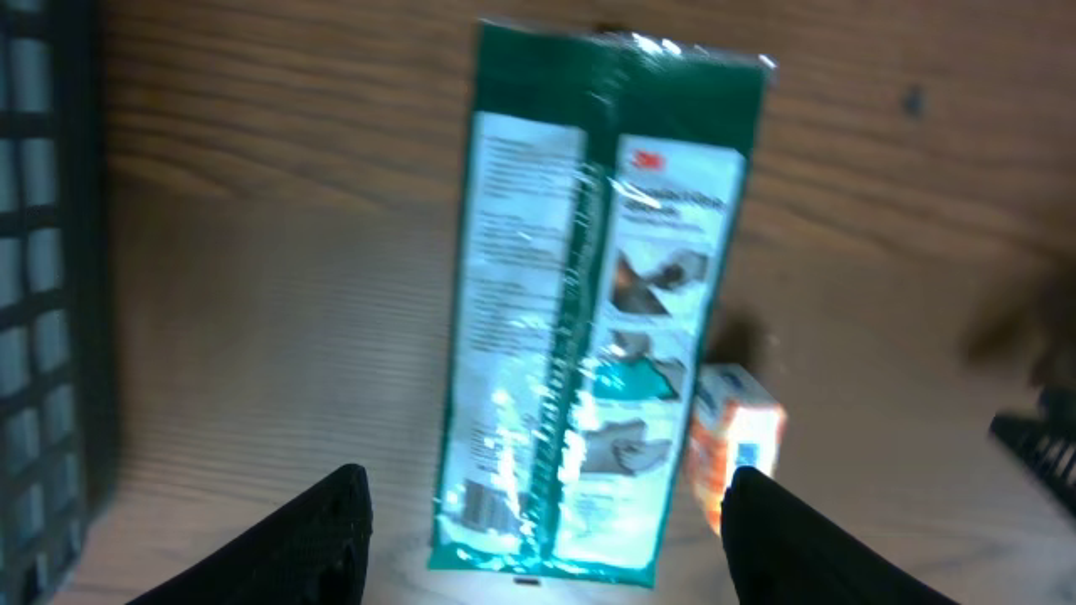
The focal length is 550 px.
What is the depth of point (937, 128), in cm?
27.4
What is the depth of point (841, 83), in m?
0.267
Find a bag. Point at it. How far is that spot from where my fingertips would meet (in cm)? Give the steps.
Where the fingertips would meet: at (535, 496), depth ≈ 9.5 cm
Bag: at (614, 118), depth ≈ 26.2 cm
Forward = object depth - fingertip depth = 26.2 - 9.5 = 16.7 cm
Right of the fingertips ≈ 3.6 cm
Down from the fingertips ≈ -12.2 cm
Straight-line distance = sqrt(forward^2 + right^2 + down^2) = sqrt(16.7^2 + 3.6^2 + (-12.2)^2) = 21.0 cm
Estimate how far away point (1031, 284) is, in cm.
29.9
